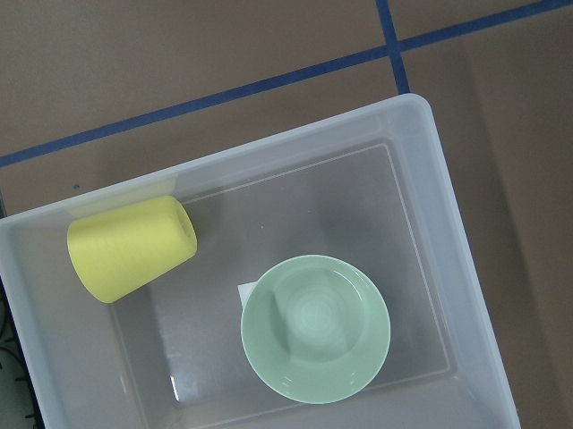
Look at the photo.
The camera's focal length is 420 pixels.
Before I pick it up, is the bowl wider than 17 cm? No.
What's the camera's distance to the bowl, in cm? 37.5
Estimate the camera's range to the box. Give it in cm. 29.9
